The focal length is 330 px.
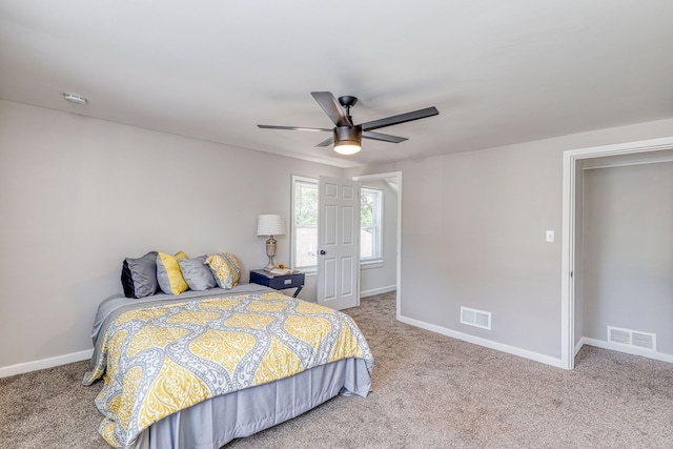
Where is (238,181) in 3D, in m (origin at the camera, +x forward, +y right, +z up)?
(4.24, -1.26, 0.55)

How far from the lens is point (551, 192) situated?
134 inches

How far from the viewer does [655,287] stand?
363cm

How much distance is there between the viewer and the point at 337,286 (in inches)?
199

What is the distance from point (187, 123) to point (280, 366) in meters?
2.49

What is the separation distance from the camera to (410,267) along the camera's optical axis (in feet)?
15.2

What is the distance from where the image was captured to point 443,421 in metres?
2.32

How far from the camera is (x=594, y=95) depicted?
2.36 meters

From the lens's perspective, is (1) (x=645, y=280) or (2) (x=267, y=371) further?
(1) (x=645, y=280)

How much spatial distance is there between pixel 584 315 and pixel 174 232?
196 inches

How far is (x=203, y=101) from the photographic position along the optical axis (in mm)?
2674

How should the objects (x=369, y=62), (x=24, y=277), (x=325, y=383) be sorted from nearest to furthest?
(x=369, y=62) → (x=325, y=383) → (x=24, y=277)

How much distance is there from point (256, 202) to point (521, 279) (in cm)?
331

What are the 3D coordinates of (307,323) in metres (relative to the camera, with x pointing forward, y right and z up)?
(2.42, -0.21, -0.72)

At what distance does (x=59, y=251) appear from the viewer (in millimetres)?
3033

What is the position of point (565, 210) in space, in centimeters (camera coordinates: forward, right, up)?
(330, 228, 14)

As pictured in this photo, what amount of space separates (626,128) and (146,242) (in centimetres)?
478

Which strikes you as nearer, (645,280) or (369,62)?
(369,62)

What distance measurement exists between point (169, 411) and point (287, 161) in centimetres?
357

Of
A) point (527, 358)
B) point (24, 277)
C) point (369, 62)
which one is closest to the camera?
point (369, 62)

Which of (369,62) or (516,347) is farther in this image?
(516,347)

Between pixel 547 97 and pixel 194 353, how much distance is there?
2933 millimetres

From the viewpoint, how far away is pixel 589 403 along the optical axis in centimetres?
259
